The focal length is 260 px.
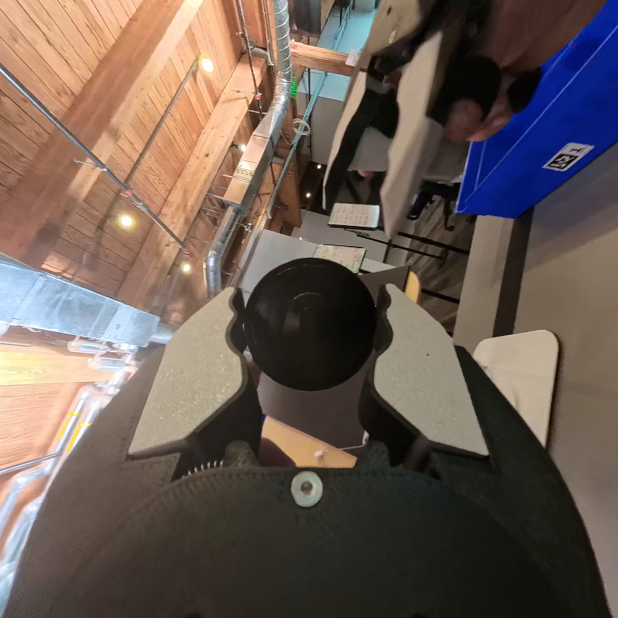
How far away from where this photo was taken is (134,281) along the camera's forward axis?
2997 millimetres

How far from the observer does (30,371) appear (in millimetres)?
1808

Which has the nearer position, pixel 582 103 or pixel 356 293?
pixel 356 293

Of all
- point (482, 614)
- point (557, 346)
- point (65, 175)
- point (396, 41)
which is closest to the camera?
point (482, 614)

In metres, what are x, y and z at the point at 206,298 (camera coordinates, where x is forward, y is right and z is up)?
(3.713, -1.463, 0.145)

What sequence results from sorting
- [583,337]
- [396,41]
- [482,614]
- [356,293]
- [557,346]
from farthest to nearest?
1. [557,346]
2. [583,337]
3. [396,41]
4. [356,293]
5. [482,614]

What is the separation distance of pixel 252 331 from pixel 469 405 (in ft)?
0.287

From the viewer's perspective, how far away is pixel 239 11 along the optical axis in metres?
2.638

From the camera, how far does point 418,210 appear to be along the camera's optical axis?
291.1 centimetres

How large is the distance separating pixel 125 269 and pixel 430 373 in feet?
11.992

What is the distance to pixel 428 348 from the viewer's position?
8.7cm

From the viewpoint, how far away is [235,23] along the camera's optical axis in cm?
345.4

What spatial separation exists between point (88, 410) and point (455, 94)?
322.4cm

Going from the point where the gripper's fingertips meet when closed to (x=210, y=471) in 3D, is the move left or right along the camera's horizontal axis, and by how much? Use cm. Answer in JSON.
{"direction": "left", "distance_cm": 2.0}

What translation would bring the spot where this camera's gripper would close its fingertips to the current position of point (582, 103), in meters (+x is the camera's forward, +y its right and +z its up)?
(0.135, 0.293, 0.210)

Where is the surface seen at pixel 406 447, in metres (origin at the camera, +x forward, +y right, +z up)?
(0.064, 0.024, -0.034)

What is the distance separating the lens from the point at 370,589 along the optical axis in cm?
3.8

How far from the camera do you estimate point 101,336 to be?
195.1cm

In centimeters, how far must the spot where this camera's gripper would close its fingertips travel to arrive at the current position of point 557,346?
33.0

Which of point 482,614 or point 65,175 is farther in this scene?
point 65,175

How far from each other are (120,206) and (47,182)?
2.787 feet

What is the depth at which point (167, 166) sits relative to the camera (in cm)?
311.8

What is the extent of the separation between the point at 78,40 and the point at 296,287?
10.622 feet

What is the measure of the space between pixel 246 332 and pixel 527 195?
0.511 m

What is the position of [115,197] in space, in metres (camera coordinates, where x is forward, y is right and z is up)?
(2.616, -1.954, 1.129)

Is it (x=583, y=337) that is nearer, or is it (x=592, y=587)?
(x=592, y=587)

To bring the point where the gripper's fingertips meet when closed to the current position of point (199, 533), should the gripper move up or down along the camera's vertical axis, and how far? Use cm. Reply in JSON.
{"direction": "down", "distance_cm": 4.8}
